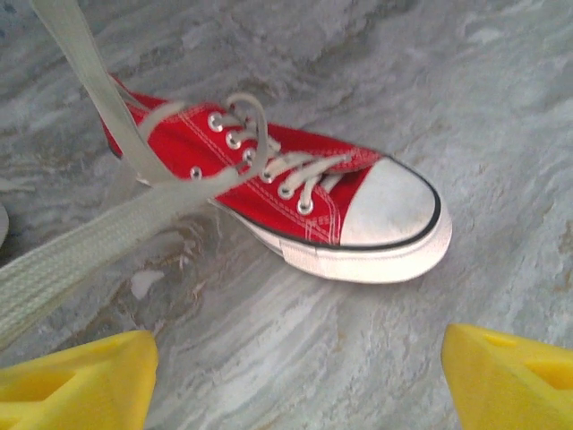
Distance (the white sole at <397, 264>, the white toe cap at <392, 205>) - 30 millimeters
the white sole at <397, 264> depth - 179 millimeters
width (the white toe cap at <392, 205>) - 38 millimeters
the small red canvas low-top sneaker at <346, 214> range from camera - 183 millimeters
